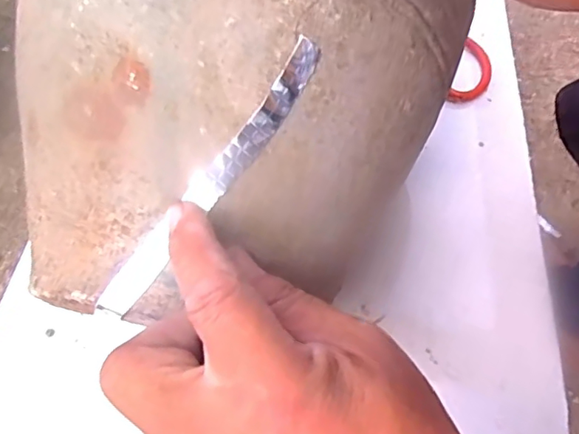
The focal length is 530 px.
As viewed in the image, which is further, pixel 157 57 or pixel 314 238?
pixel 314 238

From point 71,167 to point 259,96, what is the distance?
82 millimetres

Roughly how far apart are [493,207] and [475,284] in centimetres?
6.7

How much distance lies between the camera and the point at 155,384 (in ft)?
0.545

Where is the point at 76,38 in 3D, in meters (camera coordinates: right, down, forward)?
(-0.084, -0.071, 0.208)

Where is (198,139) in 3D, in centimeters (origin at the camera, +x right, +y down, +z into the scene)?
(-3.5, -3.0, 20.2)

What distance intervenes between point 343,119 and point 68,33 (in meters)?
0.115

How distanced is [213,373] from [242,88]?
105mm

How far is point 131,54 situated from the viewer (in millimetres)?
200

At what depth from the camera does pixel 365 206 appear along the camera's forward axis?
24.5 cm

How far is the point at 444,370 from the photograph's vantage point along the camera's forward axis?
321 millimetres

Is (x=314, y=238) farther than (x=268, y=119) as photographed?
Yes

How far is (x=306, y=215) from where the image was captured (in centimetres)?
22.1

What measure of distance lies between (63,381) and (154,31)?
248 millimetres

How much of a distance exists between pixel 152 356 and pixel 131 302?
41 mm

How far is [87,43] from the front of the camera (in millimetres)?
206

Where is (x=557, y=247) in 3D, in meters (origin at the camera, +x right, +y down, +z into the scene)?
(0.388, 0.044, 0.764)

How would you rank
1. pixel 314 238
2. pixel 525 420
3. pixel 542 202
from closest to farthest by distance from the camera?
pixel 314 238
pixel 525 420
pixel 542 202

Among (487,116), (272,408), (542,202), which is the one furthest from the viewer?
(542,202)

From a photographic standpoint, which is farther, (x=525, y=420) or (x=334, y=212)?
(x=525, y=420)

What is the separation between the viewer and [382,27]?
0.224 m

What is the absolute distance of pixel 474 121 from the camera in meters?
0.428

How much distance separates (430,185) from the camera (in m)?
0.412
